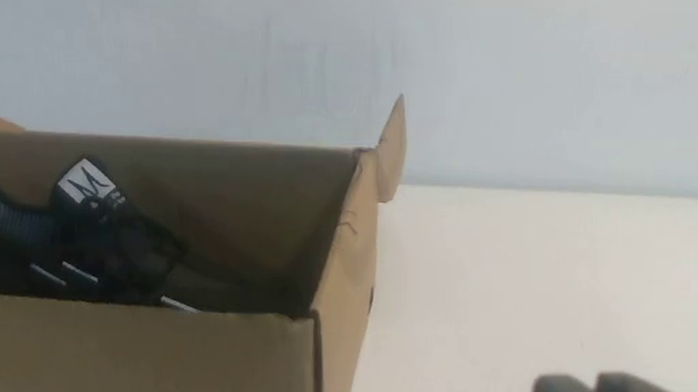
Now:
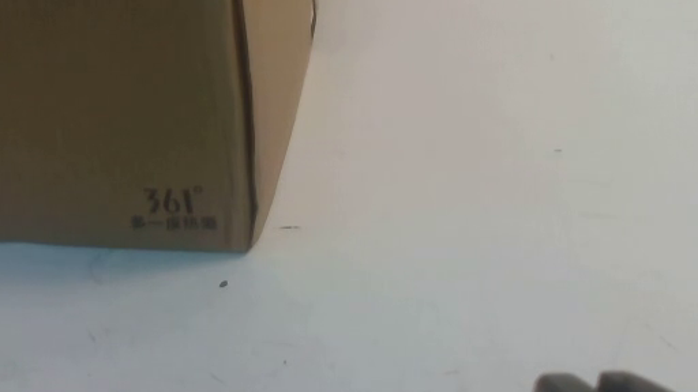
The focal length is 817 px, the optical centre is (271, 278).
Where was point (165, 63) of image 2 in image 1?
[254, 379]
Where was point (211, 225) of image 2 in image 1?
out of view
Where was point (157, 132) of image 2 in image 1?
out of view
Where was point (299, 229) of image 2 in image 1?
out of view
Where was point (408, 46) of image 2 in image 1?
[452, 322]
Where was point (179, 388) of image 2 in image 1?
out of view
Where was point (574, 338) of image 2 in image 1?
out of view
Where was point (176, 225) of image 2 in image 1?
out of view
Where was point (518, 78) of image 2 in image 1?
[551, 364]
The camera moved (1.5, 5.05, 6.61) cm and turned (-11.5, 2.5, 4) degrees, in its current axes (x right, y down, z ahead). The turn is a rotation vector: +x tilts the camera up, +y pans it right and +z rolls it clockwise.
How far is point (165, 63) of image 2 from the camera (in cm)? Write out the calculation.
Match in image 1: (254, 379)
Lens distortion: small
Without the rotation = (254, 379) rotated by (11.5, -2.5, -4) degrees = (220, 217)
Shift in y = 217 - 63 = 154 px
Pixels from centre = 217 - 278 = -61 px
Depth = (focal length * move down - pixels from centre * move ahead) / shift = (817 * 5.05 - (-61) * 6.61) / 154 = (4125.85 - (-403.21)) / 154 = 4529.06 / 154 = 29.4 cm
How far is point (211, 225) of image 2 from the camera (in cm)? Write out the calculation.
Match in image 1: out of view, so can't triangulate
Depth ~ 34.6 cm
